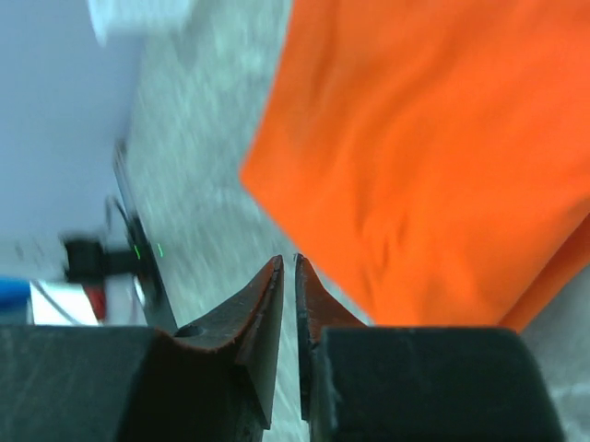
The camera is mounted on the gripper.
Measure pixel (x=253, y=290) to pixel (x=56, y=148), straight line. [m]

Around 0.842 m.

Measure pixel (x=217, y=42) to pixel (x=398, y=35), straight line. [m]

Around 0.286 m.

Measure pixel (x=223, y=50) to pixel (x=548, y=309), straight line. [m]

Around 0.396 m.

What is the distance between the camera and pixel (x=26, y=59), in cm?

Around 61.6 cm.

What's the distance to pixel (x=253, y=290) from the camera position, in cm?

Around 10.4 cm.

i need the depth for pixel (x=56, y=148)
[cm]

Around 75.7 cm.

